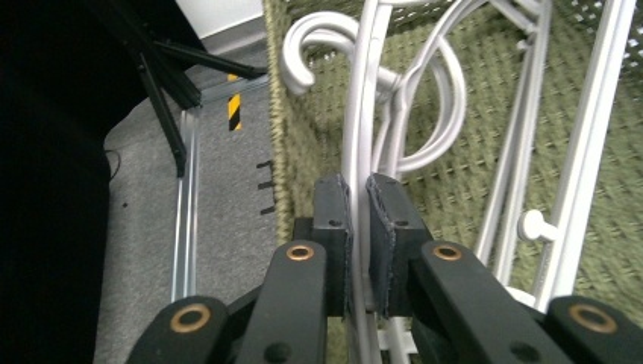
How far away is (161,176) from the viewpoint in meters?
1.157

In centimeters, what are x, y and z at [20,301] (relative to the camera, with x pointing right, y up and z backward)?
(-70.6, -27.9, -76.6)

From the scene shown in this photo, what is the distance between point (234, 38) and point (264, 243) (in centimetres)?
94.4

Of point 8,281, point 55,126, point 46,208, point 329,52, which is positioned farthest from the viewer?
point 55,126

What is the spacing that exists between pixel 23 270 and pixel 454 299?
1.063m

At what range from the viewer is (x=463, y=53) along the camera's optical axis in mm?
312

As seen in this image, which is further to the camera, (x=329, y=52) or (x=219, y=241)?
(x=219, y=241)

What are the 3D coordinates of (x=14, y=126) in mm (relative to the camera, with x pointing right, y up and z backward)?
(-806, 145, -855)

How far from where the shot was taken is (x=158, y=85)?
110.9cm

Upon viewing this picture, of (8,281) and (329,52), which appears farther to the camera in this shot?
(8,281)

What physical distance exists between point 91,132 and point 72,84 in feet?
0.596

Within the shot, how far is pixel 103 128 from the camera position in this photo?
3.802 feet

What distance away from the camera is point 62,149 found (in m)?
0.989

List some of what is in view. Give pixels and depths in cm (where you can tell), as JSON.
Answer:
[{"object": "curled hooks", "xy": [293, 50], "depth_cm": 21.5}, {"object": "thin white hanger bar", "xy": [360, 161]}]

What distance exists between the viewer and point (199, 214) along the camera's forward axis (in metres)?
1.050

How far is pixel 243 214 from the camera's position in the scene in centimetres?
100.9

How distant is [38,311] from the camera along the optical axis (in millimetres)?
798

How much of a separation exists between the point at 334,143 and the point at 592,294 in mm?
214
